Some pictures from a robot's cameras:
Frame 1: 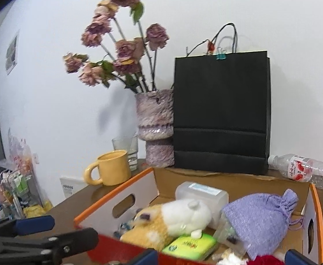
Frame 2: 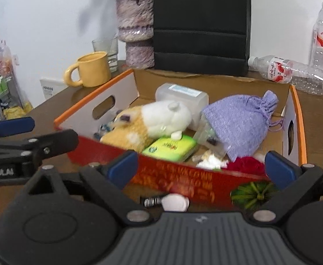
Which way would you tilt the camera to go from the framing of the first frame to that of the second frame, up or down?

down

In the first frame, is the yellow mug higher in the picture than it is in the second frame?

no

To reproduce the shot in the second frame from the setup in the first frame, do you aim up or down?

down

